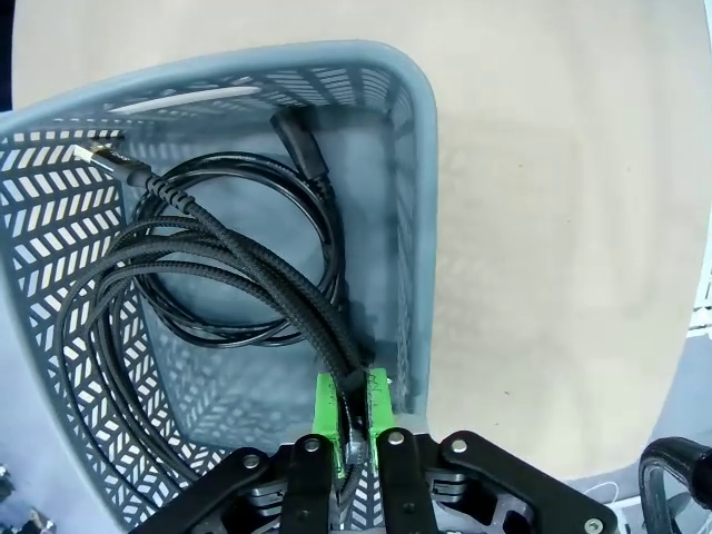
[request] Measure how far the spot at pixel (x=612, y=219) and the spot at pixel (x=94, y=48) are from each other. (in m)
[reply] 0.41 m
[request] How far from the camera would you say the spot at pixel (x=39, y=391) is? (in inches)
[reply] 7 in
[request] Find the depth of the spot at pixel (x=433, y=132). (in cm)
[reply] 12 cm
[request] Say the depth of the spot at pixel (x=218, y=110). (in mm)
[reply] 219 mm
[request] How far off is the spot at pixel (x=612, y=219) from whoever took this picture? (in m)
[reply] 0.25 m
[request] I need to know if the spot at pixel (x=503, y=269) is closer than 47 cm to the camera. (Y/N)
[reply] Y
